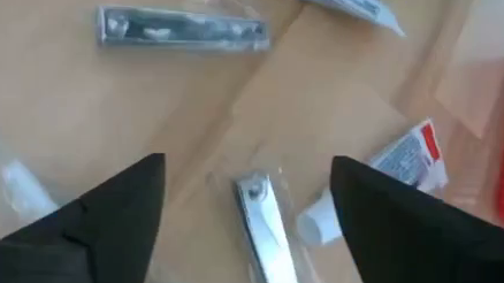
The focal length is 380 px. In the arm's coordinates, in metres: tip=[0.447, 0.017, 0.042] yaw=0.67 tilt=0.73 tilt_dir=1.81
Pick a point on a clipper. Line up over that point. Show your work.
Clipper: pixel (258, 223)
Spot straight below the gripper: (202, 183)
Offset right in the image ≈ 0.023 m
Offset up in the image ≈ -0.016 m
Image right, in the arm's axes = (cos(yaw), sin(yaw)) = (cos(0.67), sin(0.67)) = (0.784, 0.621)
Image up, in the arm's axes = (-sin(yaw), cos(yaw)) = (-0.621, 0.784)
Move = offset right * image right + offset up * image up = 0.023 * (0.784, 0.621) + (-0.016) * (-0.621, 0.784) = (0.028, 0.002) m
New position = tip + move = (0.447, 0.017) + (0.028, 0.002) = (0.475, 0.019) m
Distance to move = sqrt(0.028^2 + 0.002^2) = 0.028 m
Lined up already (within 0.02 m)? 0.028 >= 0.02, so no
